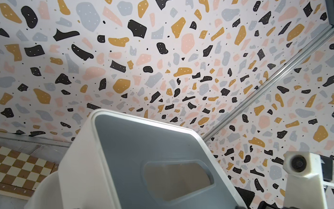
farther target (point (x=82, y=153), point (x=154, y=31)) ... point (x=154, y=31)
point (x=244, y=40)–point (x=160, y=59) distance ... 322 mm
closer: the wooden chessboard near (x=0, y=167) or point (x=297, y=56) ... the wooden chessboard near (x=0, y=167)
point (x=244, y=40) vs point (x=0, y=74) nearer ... point (x=0, y=74)
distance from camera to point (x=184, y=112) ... 802 mm
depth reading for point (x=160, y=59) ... 575 mm
